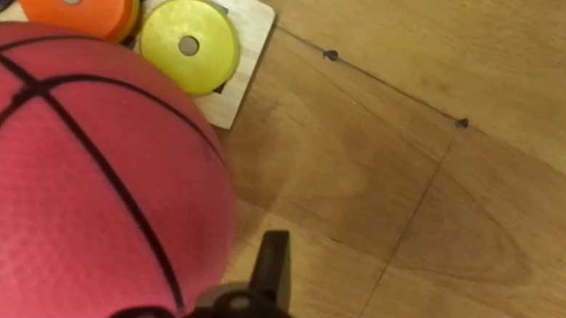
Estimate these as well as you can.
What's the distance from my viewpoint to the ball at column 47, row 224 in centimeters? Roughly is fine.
About 13 cm.
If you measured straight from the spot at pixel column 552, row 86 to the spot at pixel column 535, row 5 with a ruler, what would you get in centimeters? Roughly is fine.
About 4 cm.
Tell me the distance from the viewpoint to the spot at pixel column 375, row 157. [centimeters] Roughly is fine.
About 24 cm.
